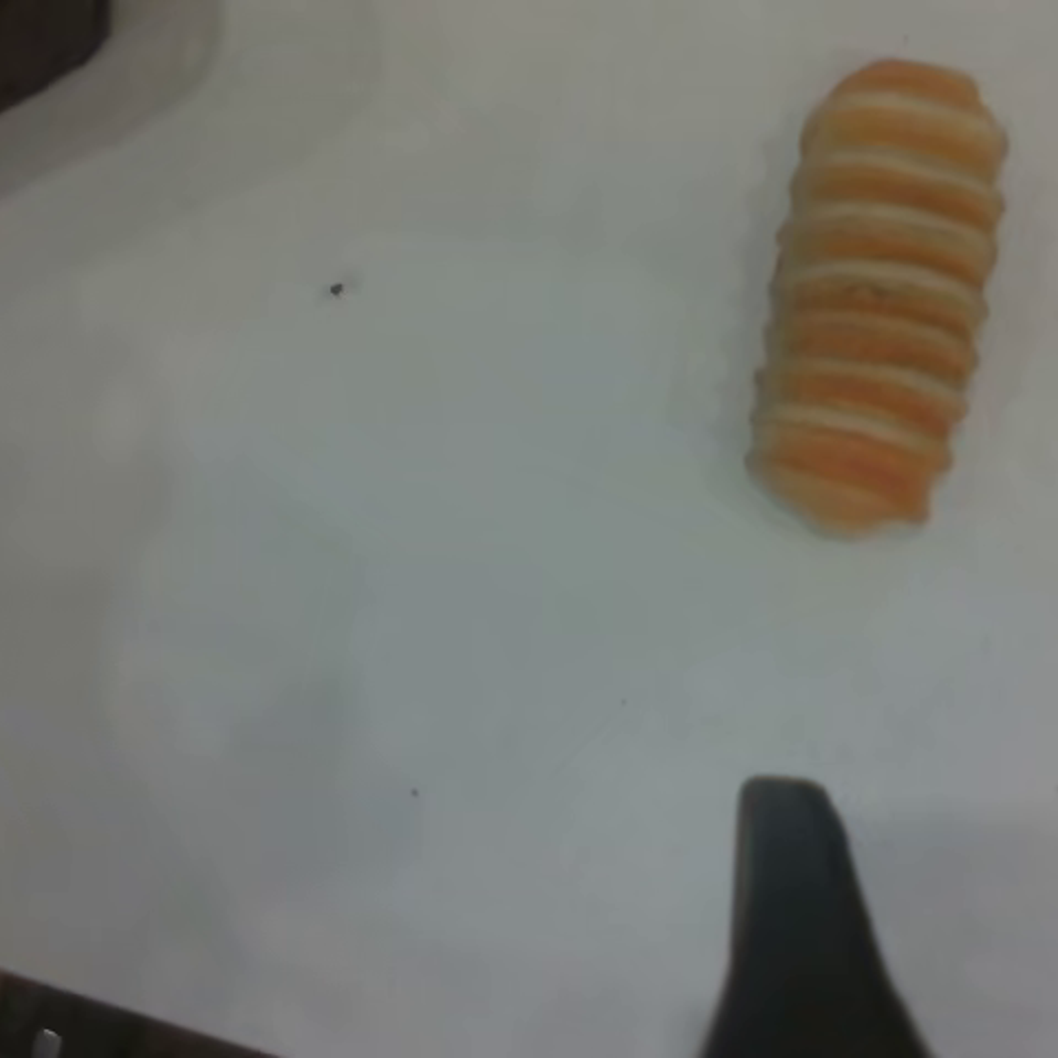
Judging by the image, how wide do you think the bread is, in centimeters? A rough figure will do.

6

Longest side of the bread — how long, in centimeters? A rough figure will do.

15

